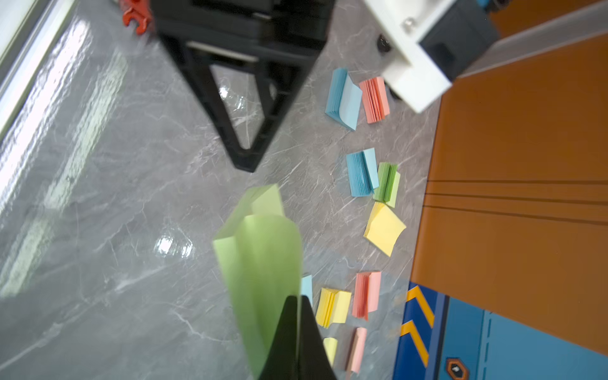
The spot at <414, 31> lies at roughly 102 mm from the camera.
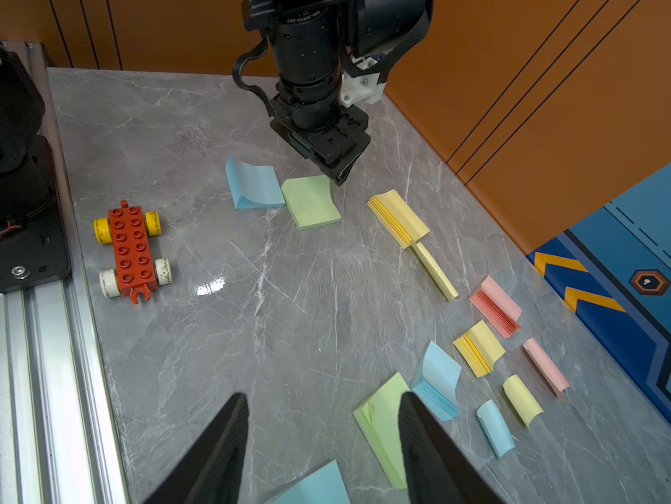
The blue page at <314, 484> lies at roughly 265 mm from the camera.
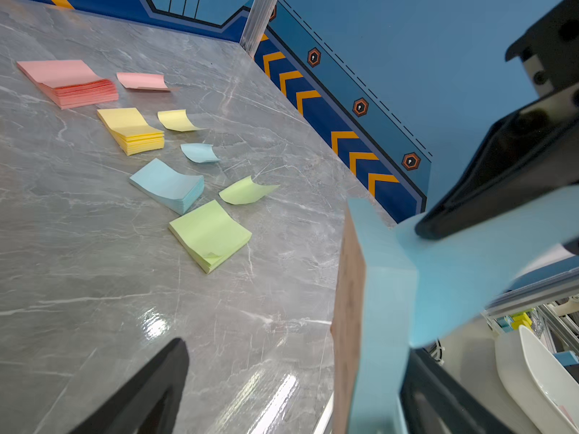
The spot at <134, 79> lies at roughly 403 mm from the camera.
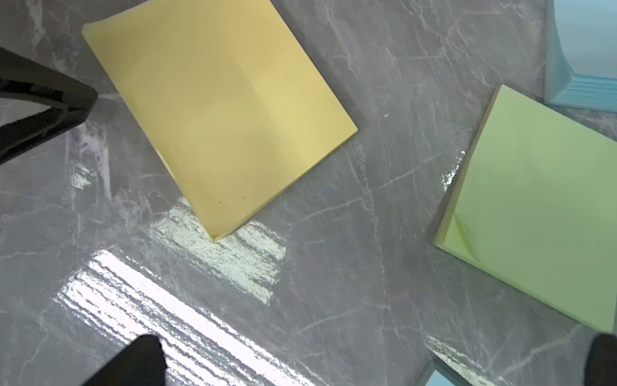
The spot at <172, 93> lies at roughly 205 mm from the camera.
